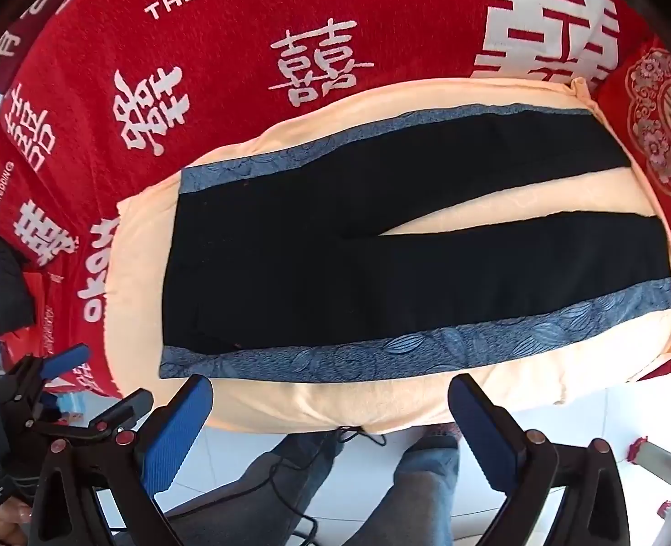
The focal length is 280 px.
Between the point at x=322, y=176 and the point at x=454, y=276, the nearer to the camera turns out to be the point at x=454, y=276.
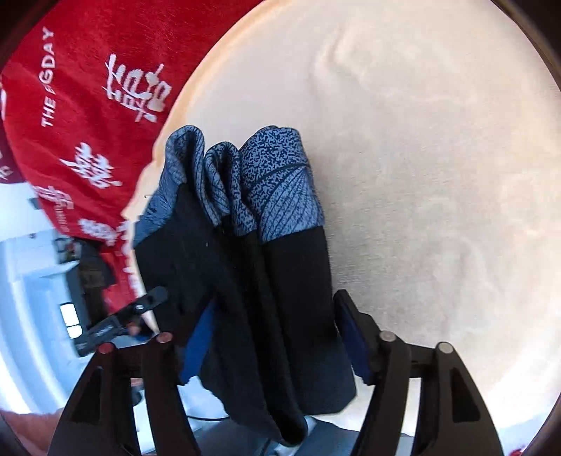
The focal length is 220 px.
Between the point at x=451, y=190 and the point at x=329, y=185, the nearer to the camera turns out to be the point at x=451, y=190.
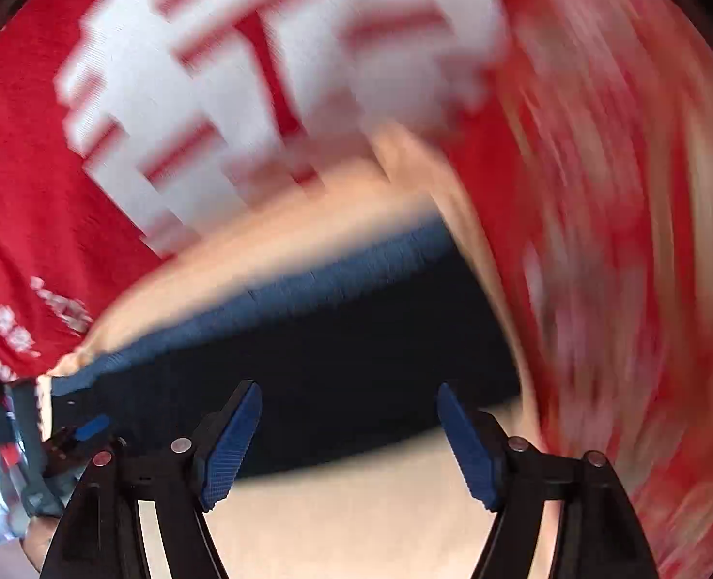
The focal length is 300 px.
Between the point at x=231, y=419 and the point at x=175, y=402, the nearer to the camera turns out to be the point at x=231, y=419.
